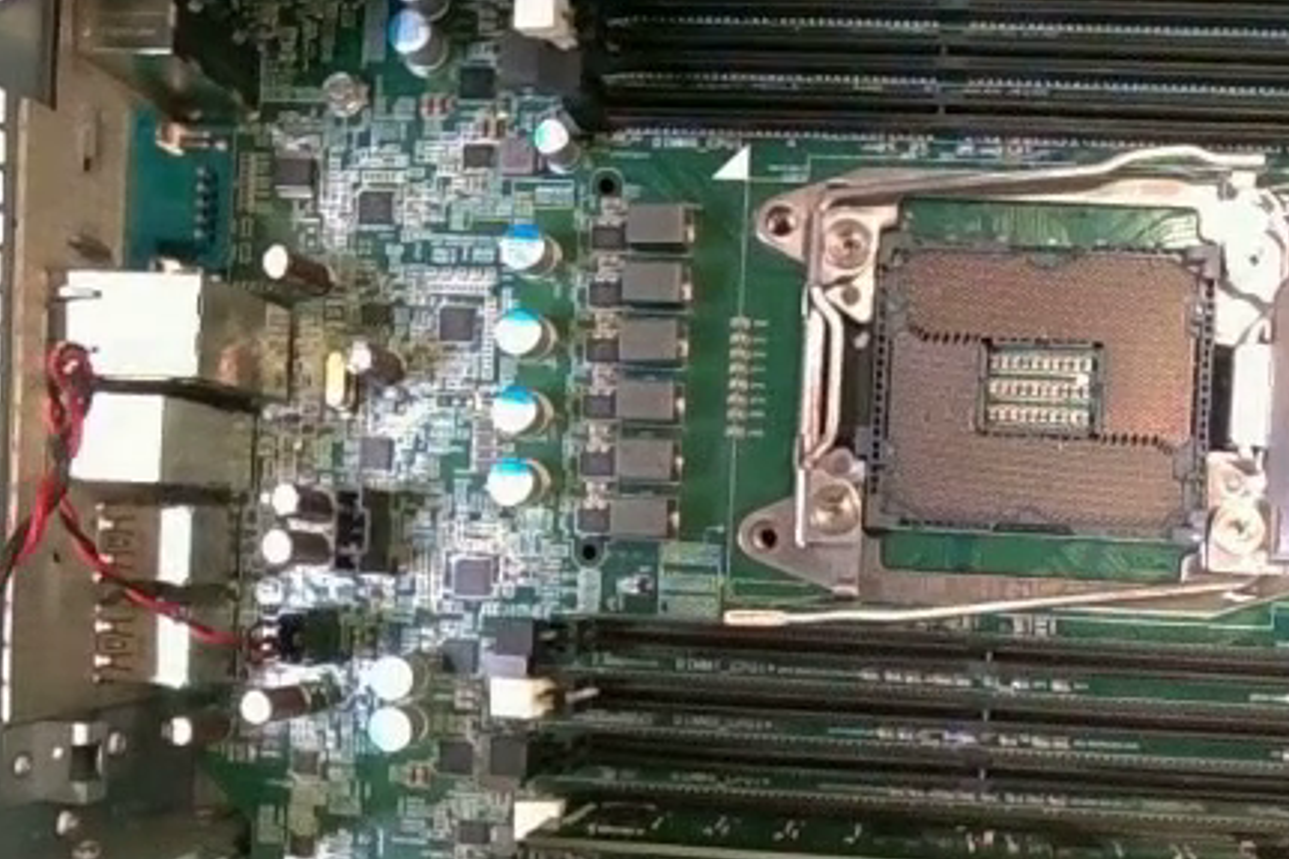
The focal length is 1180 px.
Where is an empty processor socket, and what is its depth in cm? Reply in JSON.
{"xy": [1033, 381], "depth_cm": 20.6}
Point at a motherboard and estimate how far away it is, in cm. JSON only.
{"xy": [617, 309], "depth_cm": 21.2}
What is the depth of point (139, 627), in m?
0.203
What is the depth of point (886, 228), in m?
0.208
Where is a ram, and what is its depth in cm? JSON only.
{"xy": [1063, 845], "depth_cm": 20.4}
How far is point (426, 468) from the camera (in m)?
0.215
